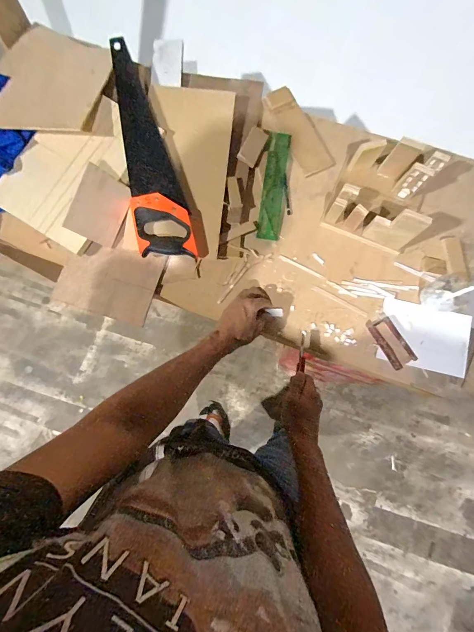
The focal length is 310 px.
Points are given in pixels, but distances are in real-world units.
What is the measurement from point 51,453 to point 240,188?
55.8cm

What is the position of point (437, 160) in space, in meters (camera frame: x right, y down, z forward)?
(0.376, -0.292, 0.581)

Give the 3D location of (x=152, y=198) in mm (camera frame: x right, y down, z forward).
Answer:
(-164, -229, 602)

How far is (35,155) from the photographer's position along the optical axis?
589 millimetres

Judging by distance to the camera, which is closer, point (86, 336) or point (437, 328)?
point (437, 328)

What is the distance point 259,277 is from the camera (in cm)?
62.9

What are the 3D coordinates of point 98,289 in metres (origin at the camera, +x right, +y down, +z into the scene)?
(-0.273, -0.053, 0.611)

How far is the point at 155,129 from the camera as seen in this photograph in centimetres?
62.8

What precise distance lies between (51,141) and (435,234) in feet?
2.62

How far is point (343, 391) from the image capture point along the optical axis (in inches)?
51.02

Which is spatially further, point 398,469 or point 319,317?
point 398,469

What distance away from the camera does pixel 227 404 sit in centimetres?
127.6

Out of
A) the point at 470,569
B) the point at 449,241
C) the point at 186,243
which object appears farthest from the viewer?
the point at 470,569

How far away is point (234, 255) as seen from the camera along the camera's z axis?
2.074ft

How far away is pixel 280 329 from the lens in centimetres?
61.0

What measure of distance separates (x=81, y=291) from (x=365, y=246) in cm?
58.8

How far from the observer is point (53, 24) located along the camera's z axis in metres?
0.94

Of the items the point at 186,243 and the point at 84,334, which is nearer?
the point at 186,243

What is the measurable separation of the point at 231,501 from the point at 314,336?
1.164 ft

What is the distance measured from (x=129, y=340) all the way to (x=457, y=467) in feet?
4.62

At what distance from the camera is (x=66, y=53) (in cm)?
61.0

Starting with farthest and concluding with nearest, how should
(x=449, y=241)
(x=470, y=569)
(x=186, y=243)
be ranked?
1. (x=470, y=569)
2. (x=449, y=241)
3. (x=186, y=243)

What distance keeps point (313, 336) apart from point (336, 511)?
0.985 ft
